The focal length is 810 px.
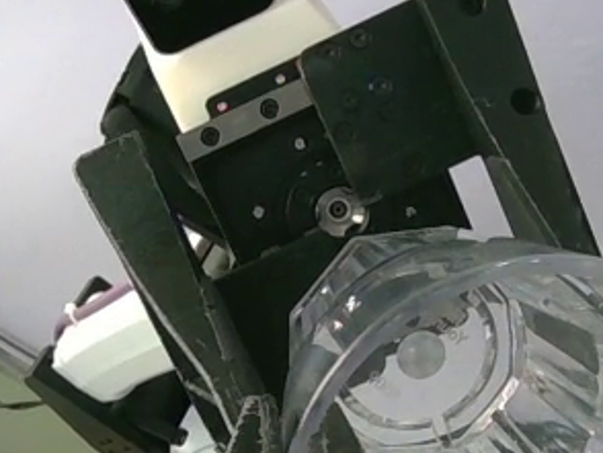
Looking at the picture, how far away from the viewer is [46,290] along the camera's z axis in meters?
0.856

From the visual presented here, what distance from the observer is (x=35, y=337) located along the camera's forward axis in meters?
0.875

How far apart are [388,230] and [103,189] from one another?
3.38 inches

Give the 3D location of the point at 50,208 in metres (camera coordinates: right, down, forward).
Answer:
(-0.256, -0.018, 0.827)

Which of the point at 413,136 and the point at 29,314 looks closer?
the point at 413,136

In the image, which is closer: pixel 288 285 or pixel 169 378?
pixel 288 285

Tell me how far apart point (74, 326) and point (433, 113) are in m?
0.356

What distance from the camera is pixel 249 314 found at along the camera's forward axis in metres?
0.240

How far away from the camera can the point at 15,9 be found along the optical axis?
767 millimetres

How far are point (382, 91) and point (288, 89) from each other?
29 millimetres

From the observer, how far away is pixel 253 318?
9.45 inches

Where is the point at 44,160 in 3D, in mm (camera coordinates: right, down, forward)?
(-256, -64, 812)

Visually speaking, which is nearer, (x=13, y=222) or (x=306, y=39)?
(x=306, y=39)

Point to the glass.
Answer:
(548,404)

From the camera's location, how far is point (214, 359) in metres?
0.203

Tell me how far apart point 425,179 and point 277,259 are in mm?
51

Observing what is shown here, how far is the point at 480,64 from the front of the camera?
22.4 cm

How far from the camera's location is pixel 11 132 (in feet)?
2.637
